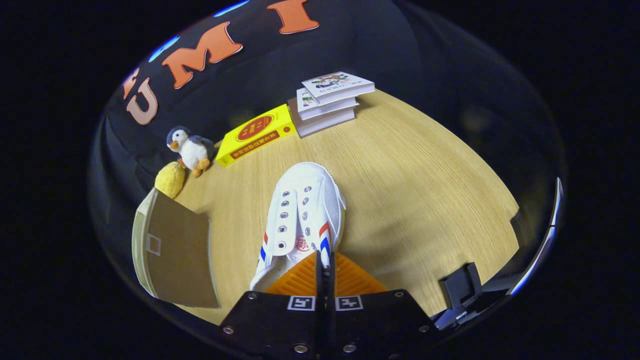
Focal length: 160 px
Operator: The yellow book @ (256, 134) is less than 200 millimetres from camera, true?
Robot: no
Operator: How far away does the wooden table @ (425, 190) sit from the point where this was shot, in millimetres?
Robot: 222 millimetres
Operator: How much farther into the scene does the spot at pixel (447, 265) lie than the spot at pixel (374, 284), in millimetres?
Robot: 58 millimetres
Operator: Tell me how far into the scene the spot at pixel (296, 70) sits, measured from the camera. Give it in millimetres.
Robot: 487 millimetres
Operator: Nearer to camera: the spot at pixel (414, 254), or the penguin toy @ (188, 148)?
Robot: the spot at pixel (414, 254)
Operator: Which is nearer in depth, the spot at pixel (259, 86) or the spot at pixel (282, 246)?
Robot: the spot at pixel (282, 246)
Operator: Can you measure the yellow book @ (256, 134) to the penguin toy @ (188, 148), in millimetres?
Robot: 283 millimetres
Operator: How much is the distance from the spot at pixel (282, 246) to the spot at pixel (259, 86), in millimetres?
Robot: 690 millimetres
